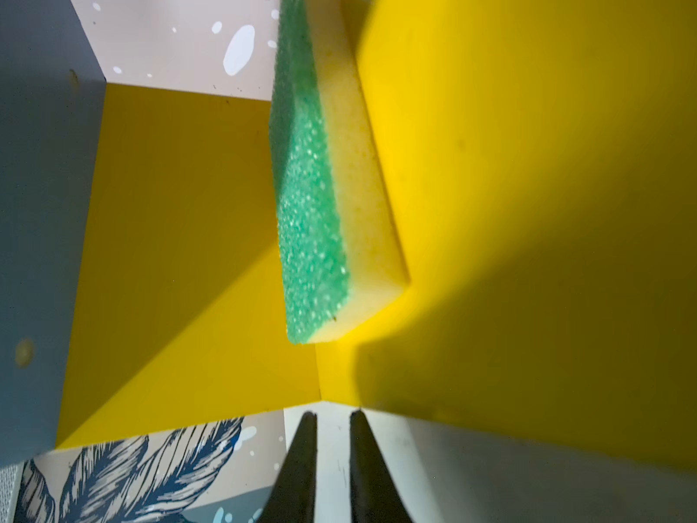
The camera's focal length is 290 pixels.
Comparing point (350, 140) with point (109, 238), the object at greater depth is point (109, 238).
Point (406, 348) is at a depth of 8 cm.
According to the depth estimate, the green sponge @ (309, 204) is 9 cm from the camera.
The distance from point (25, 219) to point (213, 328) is 9 cm.
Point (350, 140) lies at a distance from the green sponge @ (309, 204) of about 2 cm.
